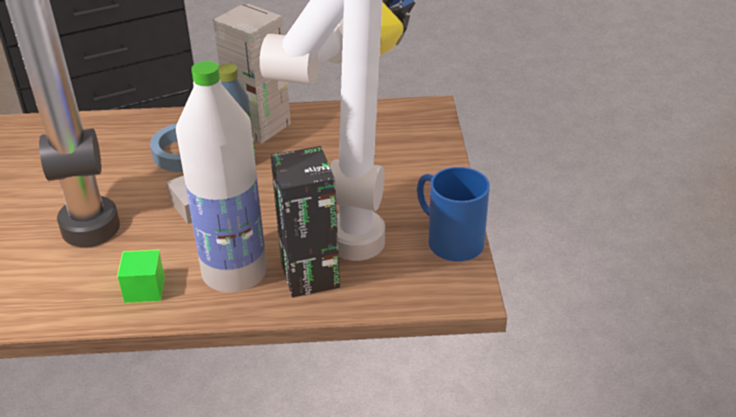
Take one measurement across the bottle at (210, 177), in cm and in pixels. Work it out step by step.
Physical span ≈ 8.5 cm
Edge pixels: (185, 180), (255, 172)
Apparent span = sqrt((255 - 185)^2 + (180 - 172)^2) = 70 px
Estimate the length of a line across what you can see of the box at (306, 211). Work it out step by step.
Physical span ≈ 19.2 cm
Edge pixels: (300, 149), (315, 292)
Apparent span = sqrt((315 - 300)^2 + (292 - 149)^2) = 144 px
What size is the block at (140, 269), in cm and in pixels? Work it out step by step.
Physical span ≈ 6.5 cm
Edge pixels: (139, 251), (142, 302)
Apparent span = sqrt((142 - 139)^2 + (302 - 251)^2) = 51 px
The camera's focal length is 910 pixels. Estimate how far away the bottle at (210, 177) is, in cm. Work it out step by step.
Distance from the camera = focal length * physical span / apparent span = 910 * 8.5 / 70 = 110.5 cm
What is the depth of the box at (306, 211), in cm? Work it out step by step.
Distance from the camera = focal length * physical span / apparent span = 910 * 19.2 / 144 = 121.3 cm
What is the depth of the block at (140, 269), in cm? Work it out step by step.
Distance from the camera = focal length * physical span / apparent span = 910 * 6.5 / 51 = 116.0 cm
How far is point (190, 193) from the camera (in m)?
1.107
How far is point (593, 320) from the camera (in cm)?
232.4
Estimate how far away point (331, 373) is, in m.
2.197
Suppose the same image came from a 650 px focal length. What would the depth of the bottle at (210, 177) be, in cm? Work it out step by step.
Distance from the camera = focal length * physical span / apparent span = 650 * 8.5 / 70 = 78.9 cm
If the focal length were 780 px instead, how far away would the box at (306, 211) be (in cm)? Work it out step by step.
Distance from the camera = focal length * physical span / apparent span = 780 * 19.2 / 144 = 104.0 cm
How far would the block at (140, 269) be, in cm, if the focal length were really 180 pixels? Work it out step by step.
Distance from the camera = focal length * physical span / apparent span = 180 * 6.5 / 51 = 22.9 cm
